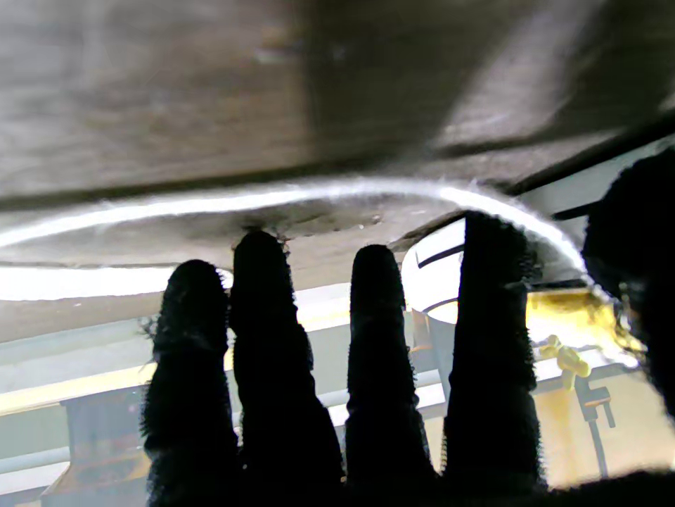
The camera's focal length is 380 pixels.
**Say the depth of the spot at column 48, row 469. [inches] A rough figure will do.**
19 in

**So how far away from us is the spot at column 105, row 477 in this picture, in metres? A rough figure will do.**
0.49 m

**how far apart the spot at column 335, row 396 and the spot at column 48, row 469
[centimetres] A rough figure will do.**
37 cm

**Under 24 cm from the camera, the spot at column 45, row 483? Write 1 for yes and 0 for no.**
0

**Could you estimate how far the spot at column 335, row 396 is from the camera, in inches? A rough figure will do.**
21 in

